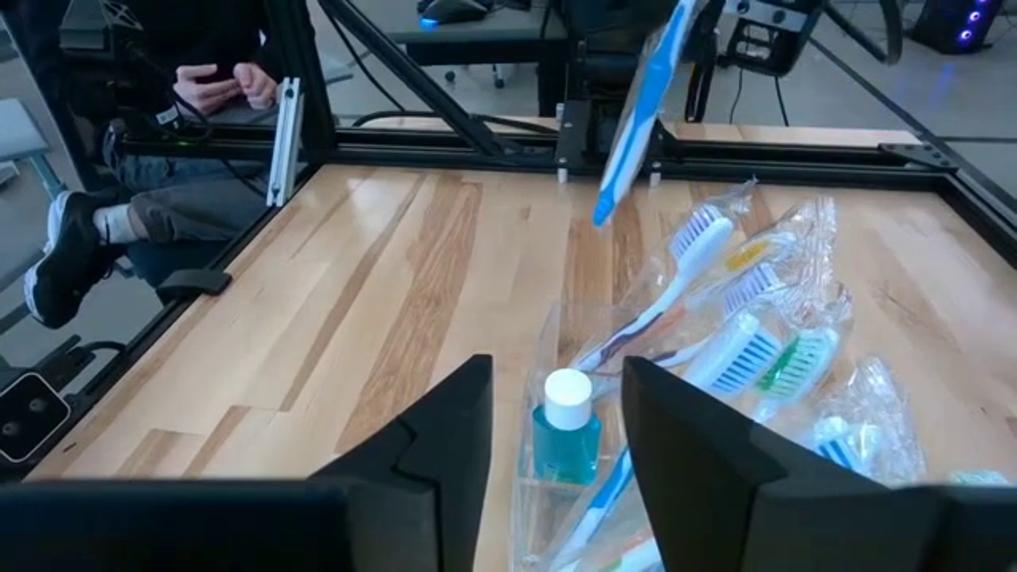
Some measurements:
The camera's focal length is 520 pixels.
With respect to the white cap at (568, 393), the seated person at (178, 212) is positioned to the left in the frame.
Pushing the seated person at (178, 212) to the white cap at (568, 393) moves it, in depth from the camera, closer
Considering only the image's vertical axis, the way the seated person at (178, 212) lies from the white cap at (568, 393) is up.
